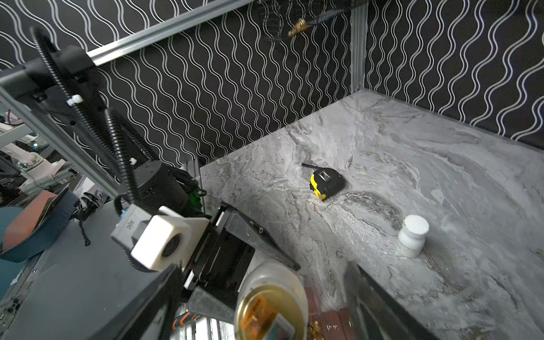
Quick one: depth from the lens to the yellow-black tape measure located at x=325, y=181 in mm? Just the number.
449
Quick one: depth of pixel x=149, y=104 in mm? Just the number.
590
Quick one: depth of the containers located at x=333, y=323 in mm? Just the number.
275
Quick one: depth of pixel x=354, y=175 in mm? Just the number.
479
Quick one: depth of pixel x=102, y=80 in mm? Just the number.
519
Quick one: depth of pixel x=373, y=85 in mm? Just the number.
765
